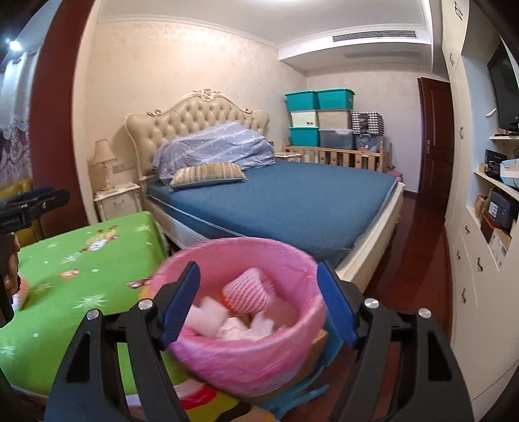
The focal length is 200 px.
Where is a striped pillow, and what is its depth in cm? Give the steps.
Location: (208, 174)
Opposite edges: (171, 178), (242, 170)
Size in pixels = √((242 - 171)² + (178 - 170)²) = 71 px
Actual size ≈ 53.1 cm
Distance = focal length × actual size / size in pixels = 200 × 53.1 / 71 = 149.6 cm
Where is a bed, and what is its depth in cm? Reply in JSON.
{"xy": [292, 201], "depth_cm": 99.3}
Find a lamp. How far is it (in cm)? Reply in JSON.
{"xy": [103, 159], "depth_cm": 141.8}
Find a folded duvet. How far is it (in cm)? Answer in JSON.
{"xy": [217, 143], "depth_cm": 185.1}
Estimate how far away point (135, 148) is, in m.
1.764
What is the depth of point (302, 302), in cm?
27.5
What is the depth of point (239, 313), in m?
0.307
